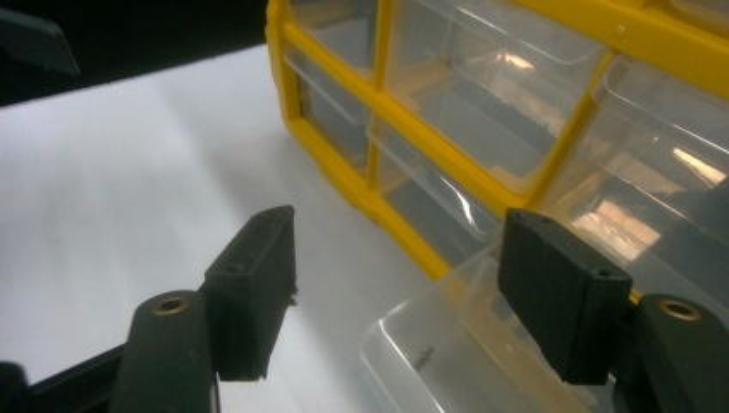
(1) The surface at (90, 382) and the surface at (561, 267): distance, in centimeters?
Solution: 8.9
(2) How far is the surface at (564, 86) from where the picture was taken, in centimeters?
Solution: 15.2
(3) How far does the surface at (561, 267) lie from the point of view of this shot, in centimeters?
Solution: 7.6
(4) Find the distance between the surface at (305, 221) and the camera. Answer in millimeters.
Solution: 324
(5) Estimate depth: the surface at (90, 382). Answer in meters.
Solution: 0.062
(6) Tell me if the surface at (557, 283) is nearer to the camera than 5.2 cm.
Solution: no
